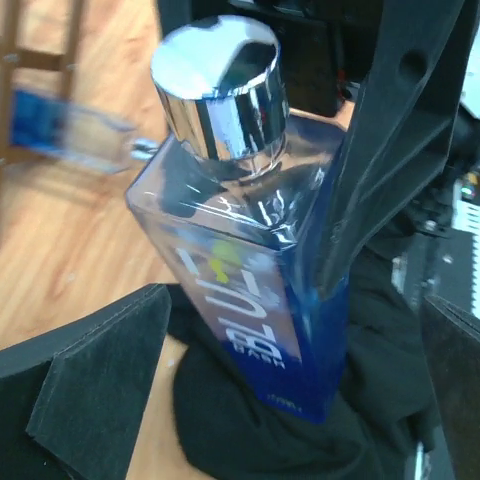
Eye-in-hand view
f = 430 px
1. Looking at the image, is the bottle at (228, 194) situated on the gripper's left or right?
left
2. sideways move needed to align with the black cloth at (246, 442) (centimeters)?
4.5 cm left
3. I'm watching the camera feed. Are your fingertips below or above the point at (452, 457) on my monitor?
above
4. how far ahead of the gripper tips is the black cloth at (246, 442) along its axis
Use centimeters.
3.7 cm
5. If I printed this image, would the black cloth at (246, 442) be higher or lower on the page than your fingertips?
lower
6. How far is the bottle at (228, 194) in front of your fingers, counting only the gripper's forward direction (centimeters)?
1.5 cm
